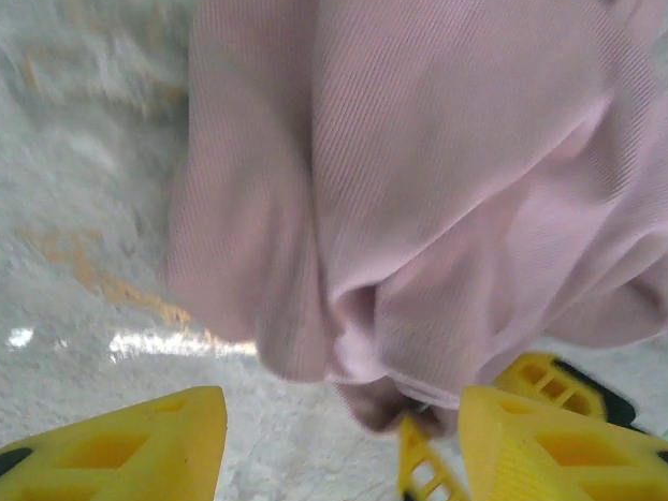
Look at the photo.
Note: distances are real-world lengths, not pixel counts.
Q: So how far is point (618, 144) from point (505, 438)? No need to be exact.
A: roughly 0.15 m
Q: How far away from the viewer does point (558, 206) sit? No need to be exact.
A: roughly 0.17 m
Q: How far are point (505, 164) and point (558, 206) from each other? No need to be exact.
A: roughly 0.04 m
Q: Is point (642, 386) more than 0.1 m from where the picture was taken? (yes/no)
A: yes
